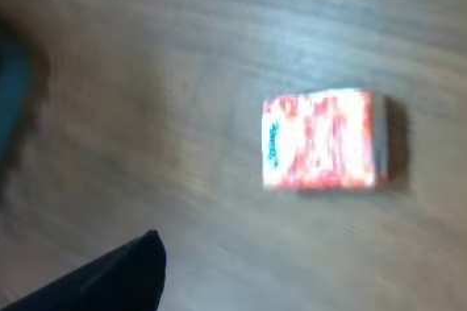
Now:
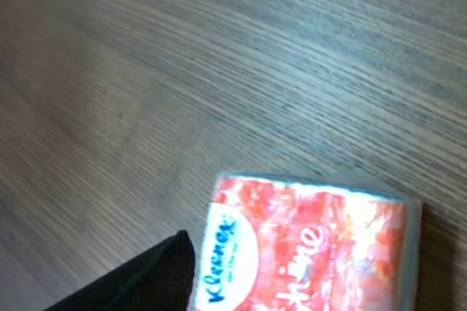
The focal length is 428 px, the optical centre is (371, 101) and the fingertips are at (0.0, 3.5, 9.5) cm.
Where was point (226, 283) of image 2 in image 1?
[279, 156]
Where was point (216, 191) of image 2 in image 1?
[264, 108]
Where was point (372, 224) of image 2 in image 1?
[356, 105]
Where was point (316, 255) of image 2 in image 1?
[327, 129]
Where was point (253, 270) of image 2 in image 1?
[293, 146]
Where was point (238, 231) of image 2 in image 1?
[281, 128]
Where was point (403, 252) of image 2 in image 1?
[375, 118]
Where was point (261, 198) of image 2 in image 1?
[291, 105]
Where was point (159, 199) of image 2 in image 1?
[224, 133]
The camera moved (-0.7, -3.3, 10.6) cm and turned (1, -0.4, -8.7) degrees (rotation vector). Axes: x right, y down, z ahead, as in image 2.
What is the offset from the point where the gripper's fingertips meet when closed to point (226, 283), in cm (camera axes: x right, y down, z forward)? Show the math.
In image 1: (279, 156)
Lens distortion: small
With the camera's turn undone = (279, 156) rotated by (-1, 0.4, 8.7) degrees = (274, 149)
Parallax in y = 149 - 283 = -134 px
Pixels from centre = 149 - 101 = 48 px
Depth = (focal length · move down - pixels from centre · move ahead) / parallax = (428 · (-3.3) - 48 · 10.6) / (-134) = (-1412.4 - 508.8) / (-134) = -1921.2 / (-134) = 14.3 cm
Right of the camera = (x - centre x) · depth / focal length = (226 - 371) · 14.3 / 428 = -4.8 cm
Down from the camera = (y - centre y) · depth / focal length = (283 - 101) · 14.3 / 428 = 6.1 cm
From the fingertips = (right, down, depth) - fingertips = (-4.8, 6.1, 14.3) - (0.0, 3.5, 9.5) = (-4.8, 2.6, 4.8) cm
Between the fingers? no
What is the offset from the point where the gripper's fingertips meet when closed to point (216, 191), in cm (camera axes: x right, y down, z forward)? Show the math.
In image 1: (264, 108)
Lens distortion: small
With the camera's turn undone = (264, 108) rotated by (-1, 0.4, 8.7) degrees = (267, 99)
Parallax in y = 99 - 191 = -92 px
Pixels from centre = 99 - 101 = -2 px
Depth = (focal length · move down - pixels from centre · move ahead) / parallax = (428 · (-3.3) - (-2) · 10.6) / (-92) = (-1412.4 - (-21.2)) / (-92) = -1391.2 / (-92) = 15.1 cm
Right of the camera = (x - centre x) · depth / focal length = (216 - 371) · 15.1 / 428 = -5.5 cm
Down from the camera = (y - centre y) · depth / focal length = (191 - 101) · 15.1 / 428 = 3.2 cm
From the fingertips = (right, down, depth) - fingertips = (-5.5, 3.2, 15.1) - (0.0, 3.5, 9.5) = (-5.5, -0.3, 5.6) cm
Between the fingers? no
